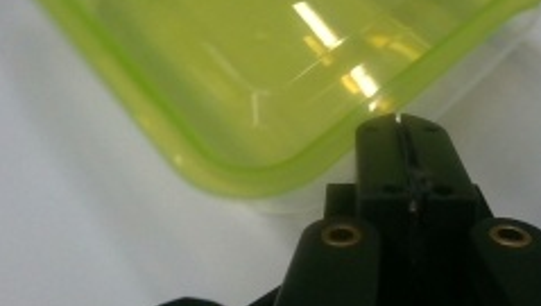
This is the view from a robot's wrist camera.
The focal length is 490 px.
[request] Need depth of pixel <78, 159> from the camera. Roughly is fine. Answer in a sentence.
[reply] The depth is 171 mm.
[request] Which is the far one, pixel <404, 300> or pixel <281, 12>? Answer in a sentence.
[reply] That would be pixel <281, 12>.
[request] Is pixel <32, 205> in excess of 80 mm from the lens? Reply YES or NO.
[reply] YES.
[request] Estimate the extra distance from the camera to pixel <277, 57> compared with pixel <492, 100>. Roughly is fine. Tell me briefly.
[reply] By about 25 mm.
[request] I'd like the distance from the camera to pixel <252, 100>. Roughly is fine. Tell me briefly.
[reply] Somewhere near 178 mm.
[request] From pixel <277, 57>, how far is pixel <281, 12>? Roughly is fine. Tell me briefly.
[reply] About 21 mm, straight-line.
